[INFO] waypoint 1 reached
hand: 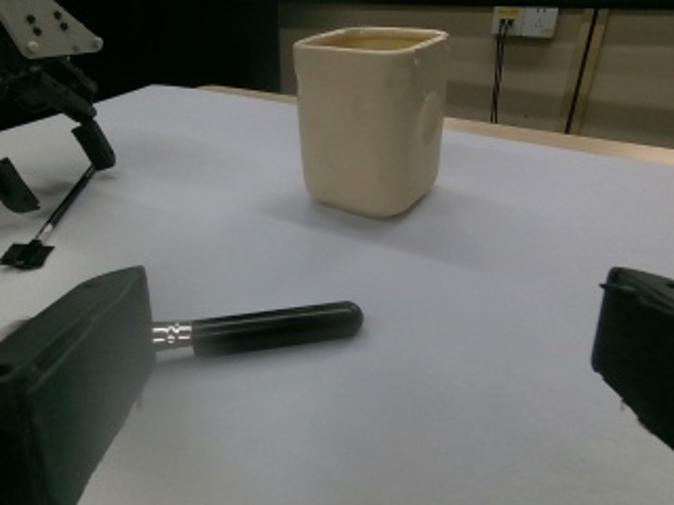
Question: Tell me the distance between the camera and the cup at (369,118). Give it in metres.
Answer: 0.269 m

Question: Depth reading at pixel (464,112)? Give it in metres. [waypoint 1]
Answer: 1.515 m

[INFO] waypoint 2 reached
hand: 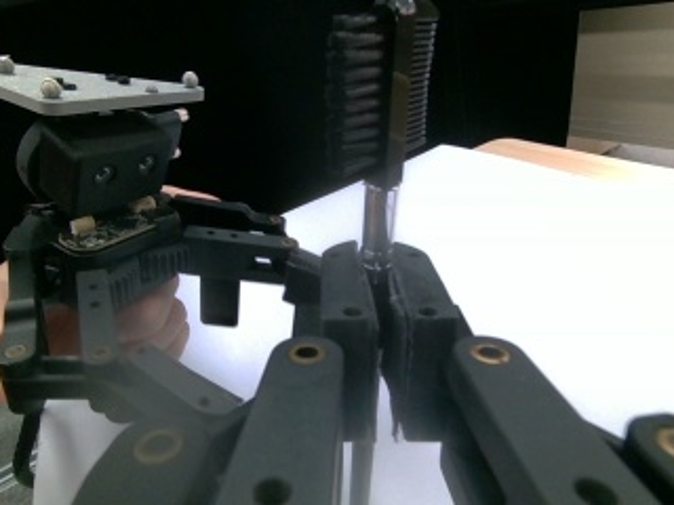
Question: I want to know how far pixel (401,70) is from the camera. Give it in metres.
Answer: 0.081 m

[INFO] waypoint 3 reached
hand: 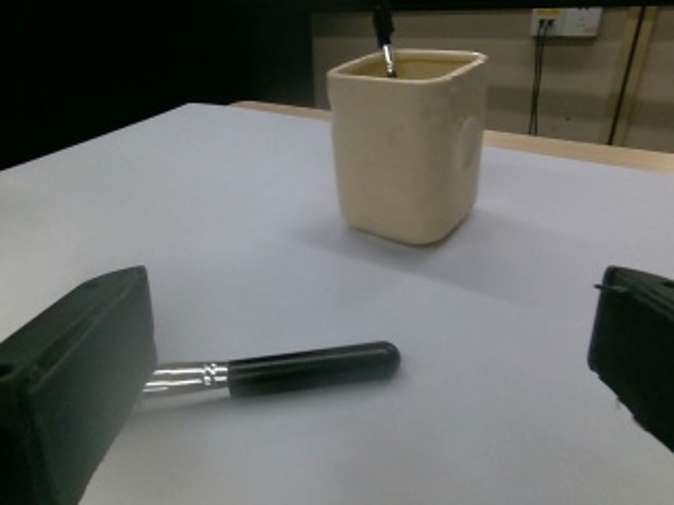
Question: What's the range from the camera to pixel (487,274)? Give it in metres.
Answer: 0.275 m

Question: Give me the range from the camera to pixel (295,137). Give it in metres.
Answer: 0.509 m

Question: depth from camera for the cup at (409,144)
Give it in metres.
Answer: 0.261 m

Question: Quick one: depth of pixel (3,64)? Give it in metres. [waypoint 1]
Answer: 0.289 m

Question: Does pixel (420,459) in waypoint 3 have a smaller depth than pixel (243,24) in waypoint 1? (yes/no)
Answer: Yes

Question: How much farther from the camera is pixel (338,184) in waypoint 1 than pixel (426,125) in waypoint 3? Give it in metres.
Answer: 0.055 m

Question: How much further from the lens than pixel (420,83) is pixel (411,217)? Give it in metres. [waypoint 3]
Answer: 0.046 m

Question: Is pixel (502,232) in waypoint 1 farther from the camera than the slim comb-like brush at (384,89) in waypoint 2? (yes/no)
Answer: Yes

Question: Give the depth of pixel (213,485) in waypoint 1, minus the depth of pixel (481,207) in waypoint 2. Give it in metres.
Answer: -0.273 m

